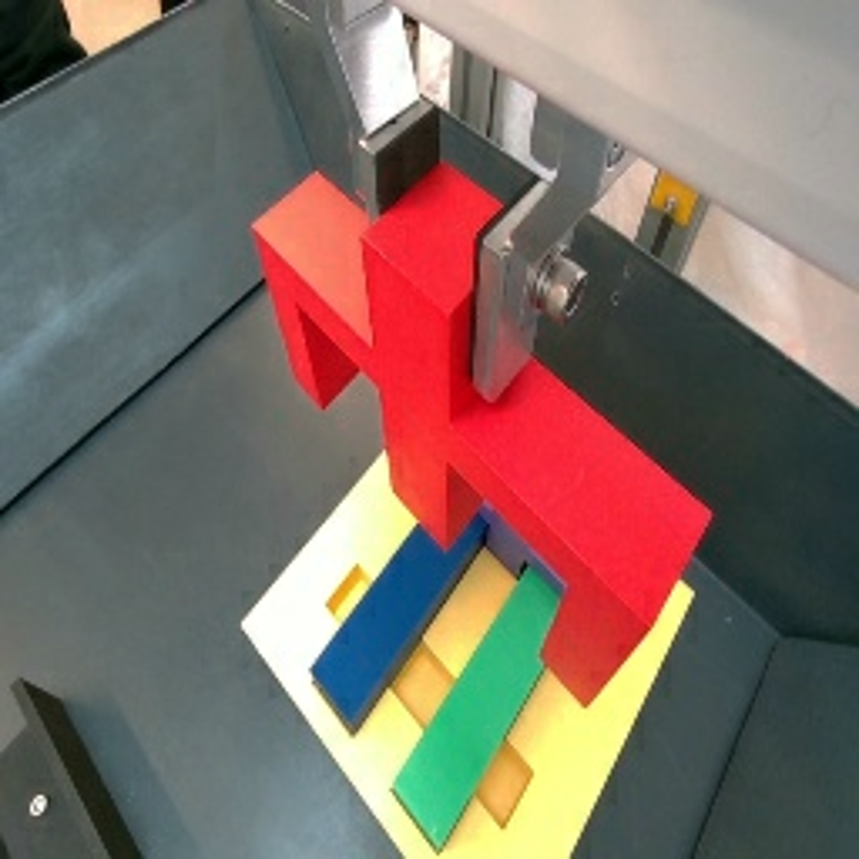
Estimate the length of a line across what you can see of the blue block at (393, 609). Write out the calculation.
Real size ≈ 4.3 cm
Edge pixels: (366, 591), (424, 630)
Size in the image = √((424 − 366)² + (630 − 591)²) = 70 px
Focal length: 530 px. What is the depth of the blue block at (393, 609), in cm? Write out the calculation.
Depth = focal length × real size ÷ size in the image = 530 × 4.3 ÷ 70 = 32.6 cm
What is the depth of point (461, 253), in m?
0.128
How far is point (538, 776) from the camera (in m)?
0.326
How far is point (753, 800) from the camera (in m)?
0.350
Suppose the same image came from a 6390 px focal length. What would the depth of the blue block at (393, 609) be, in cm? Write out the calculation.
Depth = focal length × real size ÷ size in the image = 6390 × 4.3 ÷ 70 = 392.5 cm
